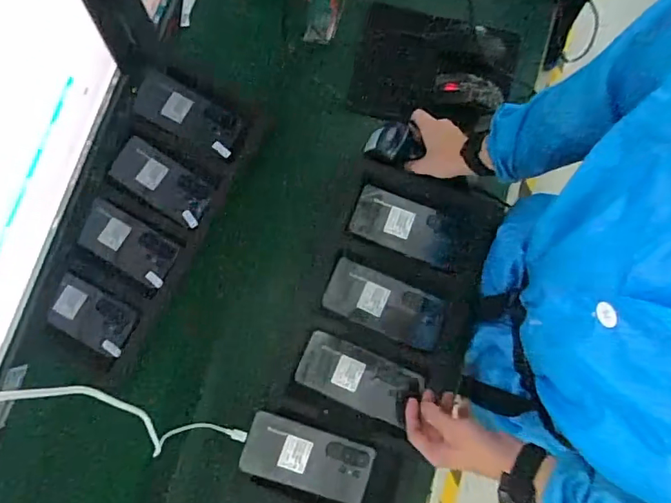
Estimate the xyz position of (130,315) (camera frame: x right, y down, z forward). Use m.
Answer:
(-0.305, 0.095, 0.737)

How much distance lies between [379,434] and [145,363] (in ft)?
1.094

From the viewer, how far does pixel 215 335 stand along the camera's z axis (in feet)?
2.259

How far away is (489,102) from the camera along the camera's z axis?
0.756 metres

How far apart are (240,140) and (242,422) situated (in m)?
0.420

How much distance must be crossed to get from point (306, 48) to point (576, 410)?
2.168 feet

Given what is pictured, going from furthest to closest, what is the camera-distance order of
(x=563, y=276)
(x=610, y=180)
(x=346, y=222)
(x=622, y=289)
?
1. (x=346, y=222)
2. (x=563, y=276)
3. (x=610, y=180)
4. (x=622, y=289)

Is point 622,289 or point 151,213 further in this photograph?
point 151,213

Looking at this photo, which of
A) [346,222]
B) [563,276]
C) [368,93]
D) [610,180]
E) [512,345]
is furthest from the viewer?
[368,93]

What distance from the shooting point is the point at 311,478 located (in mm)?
641

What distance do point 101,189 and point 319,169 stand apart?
0.340m

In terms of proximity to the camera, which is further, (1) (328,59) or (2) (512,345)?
(1) (328,59)

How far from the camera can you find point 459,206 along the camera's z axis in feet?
2.327

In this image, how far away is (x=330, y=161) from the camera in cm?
73.1

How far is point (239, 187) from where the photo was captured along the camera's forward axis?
0.768 m

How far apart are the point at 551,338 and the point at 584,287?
6.6 centimetres

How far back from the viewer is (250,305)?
0.695 m

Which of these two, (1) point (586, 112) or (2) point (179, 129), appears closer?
(1) point (586, 112)

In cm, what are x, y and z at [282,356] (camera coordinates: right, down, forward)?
(-7.3, 14.4, 68.0)

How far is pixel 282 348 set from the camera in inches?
26.89

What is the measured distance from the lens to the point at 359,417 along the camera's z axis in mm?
667

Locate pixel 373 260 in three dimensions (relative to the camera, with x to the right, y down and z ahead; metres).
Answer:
(0.055, 0.012, 0.711)

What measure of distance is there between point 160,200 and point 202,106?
0.164 m
